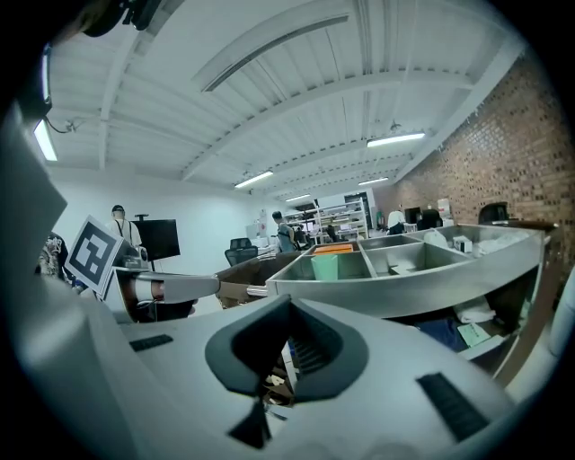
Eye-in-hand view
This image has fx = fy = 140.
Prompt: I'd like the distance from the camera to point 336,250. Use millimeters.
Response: Its depth is about 488 millimeters.

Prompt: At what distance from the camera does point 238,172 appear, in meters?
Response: It's roughly 3.40 meters from the lens.

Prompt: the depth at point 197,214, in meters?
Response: It's about 3.02 meters away.

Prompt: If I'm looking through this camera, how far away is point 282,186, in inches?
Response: Approximately 182 inches.

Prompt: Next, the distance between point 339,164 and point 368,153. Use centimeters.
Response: Close to 93 centimeters.

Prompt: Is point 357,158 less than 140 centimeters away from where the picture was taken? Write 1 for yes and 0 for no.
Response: 0

